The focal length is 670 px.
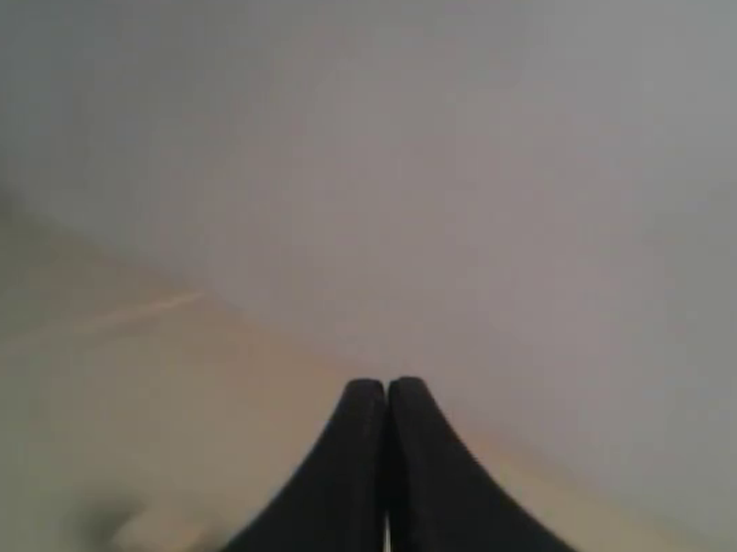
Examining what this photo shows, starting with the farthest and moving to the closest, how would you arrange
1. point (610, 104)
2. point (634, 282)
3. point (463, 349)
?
1. point (463, 349)
2. point (634, 282)
3. point (610, 104)

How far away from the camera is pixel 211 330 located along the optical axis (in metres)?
0.795

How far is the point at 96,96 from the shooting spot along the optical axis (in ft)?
2.642

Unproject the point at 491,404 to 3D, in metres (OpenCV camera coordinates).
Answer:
(0.124, 0.130, 0.689)

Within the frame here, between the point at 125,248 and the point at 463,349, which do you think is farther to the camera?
the point at 125,248

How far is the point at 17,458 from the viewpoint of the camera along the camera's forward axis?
0.570 metres

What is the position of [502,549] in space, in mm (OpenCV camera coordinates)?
(13, 27, 69)

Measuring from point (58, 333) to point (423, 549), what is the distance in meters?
0.773

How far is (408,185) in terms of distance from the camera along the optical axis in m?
0.640

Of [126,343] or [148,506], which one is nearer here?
[148,506]

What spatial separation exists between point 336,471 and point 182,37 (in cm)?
70.9

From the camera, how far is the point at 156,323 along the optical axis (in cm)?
80.0

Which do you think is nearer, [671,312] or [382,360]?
[671,312]

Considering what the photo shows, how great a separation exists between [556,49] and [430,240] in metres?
0.212

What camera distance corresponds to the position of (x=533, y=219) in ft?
1.938

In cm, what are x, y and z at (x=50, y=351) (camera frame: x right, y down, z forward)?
(-33.4, 7.8, 72.5)

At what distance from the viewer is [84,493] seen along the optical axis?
0.541 meters

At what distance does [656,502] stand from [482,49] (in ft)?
1.439

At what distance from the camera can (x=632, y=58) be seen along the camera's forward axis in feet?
1.622

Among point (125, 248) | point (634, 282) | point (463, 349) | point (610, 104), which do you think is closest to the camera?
point (610, 104)

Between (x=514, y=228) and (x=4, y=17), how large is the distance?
679 millimetres

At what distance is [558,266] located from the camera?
596mm

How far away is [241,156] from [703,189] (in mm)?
456
